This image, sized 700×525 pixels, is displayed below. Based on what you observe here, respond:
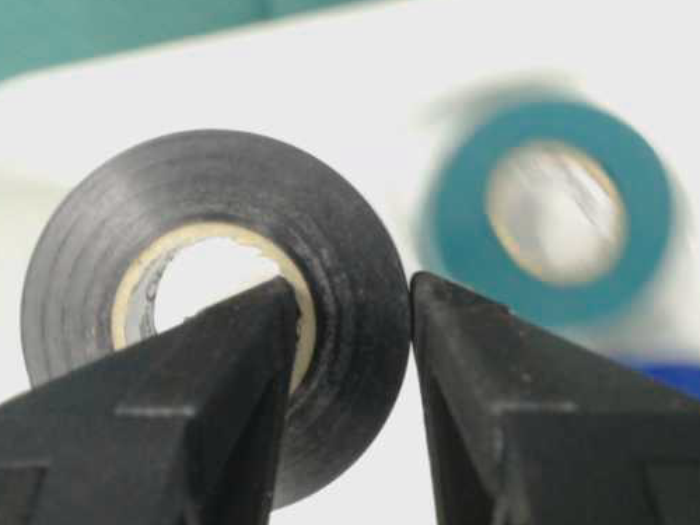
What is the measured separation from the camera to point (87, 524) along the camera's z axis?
6.9cm

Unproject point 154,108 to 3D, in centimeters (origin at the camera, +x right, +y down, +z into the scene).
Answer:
(-4.7, -3.7, 22.0)

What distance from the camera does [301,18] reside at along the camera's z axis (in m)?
0.266

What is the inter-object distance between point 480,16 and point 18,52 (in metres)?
0.126

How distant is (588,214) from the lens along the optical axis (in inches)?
10.66

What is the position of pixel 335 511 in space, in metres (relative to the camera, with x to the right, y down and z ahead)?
(-0.004, 0.067, 0.244)

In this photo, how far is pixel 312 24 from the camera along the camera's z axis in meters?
0.224

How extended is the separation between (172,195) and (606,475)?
99 millimetres

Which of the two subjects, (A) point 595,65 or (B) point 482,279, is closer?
(B) point 482,279

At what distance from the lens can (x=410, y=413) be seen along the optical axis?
0.252 meters

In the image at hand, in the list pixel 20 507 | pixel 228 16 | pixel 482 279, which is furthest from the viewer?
pixel 228 16

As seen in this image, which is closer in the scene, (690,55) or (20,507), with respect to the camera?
(20,507)

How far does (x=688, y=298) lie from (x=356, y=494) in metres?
0.115

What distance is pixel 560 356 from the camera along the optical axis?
0.332 ft

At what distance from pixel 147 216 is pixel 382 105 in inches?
4.49

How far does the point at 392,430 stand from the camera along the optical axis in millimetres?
250

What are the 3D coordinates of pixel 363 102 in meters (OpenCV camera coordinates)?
(0.004, -0.044, 0.249)

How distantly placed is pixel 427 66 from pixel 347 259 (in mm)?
102

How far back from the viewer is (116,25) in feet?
0.844

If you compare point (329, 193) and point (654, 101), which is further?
point (654, 101)

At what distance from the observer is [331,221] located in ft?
0.509

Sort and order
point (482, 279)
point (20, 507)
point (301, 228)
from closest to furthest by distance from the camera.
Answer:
point (20, 507) → point (301, 228) → point (482, 279)

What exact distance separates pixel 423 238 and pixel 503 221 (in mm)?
26
